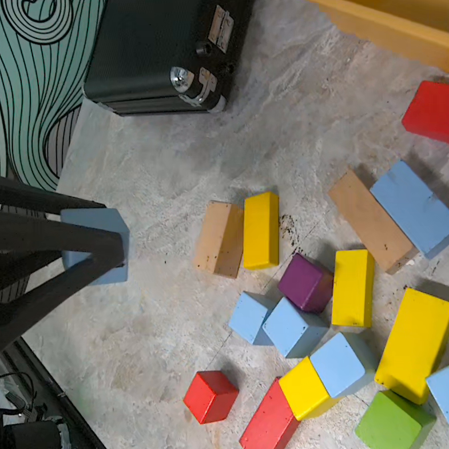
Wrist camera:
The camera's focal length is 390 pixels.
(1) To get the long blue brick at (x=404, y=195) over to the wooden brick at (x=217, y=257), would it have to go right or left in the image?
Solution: left
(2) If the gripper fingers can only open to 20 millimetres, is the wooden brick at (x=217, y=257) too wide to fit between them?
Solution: Yes
